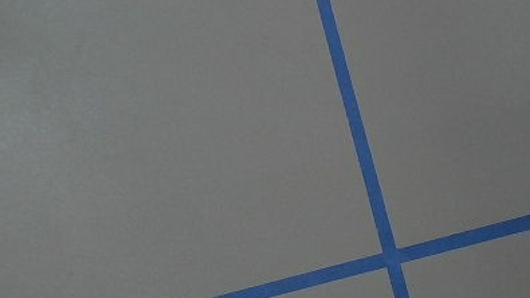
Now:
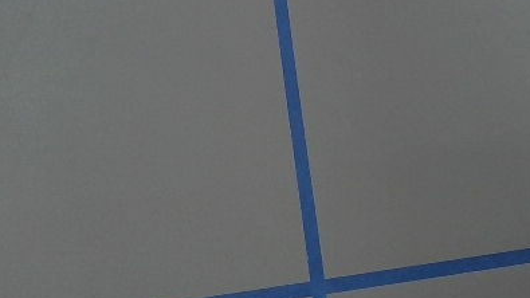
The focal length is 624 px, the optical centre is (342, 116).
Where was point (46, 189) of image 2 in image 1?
[119, 193]
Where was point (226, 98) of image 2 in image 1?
[278, 85]
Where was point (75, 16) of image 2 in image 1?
[125, 26]
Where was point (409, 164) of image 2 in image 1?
[467, 127]
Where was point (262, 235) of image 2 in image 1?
[330, 213]
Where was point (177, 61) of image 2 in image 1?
[227, 55]
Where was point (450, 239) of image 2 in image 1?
[517, 196]
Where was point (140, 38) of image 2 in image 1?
[188, 38]
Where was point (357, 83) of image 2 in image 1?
[404, 54]
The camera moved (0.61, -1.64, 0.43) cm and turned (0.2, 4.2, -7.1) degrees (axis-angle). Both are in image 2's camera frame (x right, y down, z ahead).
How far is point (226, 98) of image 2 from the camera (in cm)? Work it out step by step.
In image 1: (278, 85)
Lens distortion: small
With the camera's turn undone = (278, 85) rotated by (-0.2, -4.2, 7.1) degrees = (236, 76)
Shift in y = 76 - 98 = -22 px
Pixels from centre = 76 - 116 = -40 px
Depth = (focal length · move down - pixels from centre · move ahead) / shift = (624 · (-1.64) - (-40) · 0.43) / (-22) = (-1023.36 - (-17.2)) / (-22) = -1006.16 / (-22) = 45.7 cm
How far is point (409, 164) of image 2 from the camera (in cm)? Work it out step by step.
In image 1: (467, 127)
Lens distortion: small
With the camera's turn undone = (467, 127) rotated by (-0.2, -4.2, 7.1) degrees = (418, 141)
Shift in y = 141 - 164 = -23 px
Pixels from centre = 141 - 116 = 25 px
Depth = (focal length · move down - pixels from centre · move ahead) / shift = (624 · (-1.64) - 25 · 0.43) / (-23) = (-1023.36 - 10.75) / (-23) = -1034.11 / (-23) = 45.0 cm
